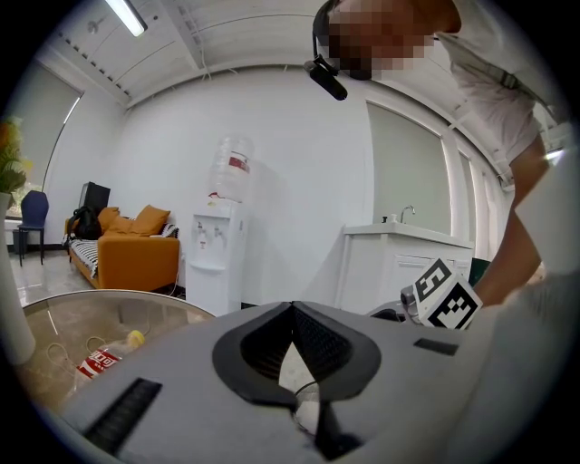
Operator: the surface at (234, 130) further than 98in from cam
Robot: No.
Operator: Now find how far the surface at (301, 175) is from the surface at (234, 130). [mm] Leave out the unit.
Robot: 810
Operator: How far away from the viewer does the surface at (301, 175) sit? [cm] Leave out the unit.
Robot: 106.8
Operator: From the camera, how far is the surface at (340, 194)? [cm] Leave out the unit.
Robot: 106.7
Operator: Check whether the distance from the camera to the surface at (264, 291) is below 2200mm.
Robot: Yes.
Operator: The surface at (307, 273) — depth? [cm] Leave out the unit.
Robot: 104.4
